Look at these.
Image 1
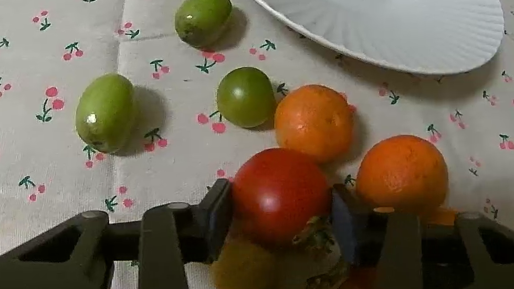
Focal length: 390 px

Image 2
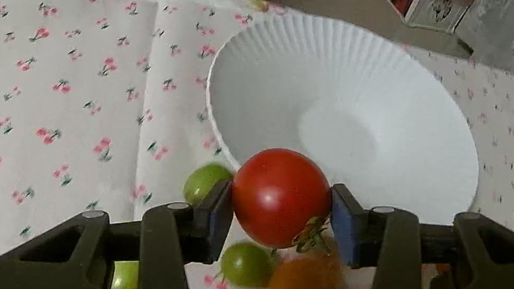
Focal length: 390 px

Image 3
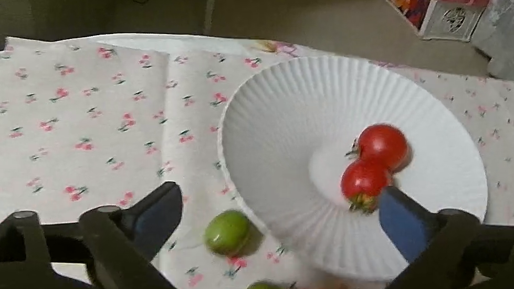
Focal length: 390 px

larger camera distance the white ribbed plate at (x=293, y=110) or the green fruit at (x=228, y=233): white ribbed plate
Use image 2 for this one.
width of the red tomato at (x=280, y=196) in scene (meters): 0.036
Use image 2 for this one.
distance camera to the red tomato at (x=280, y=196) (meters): 0.132
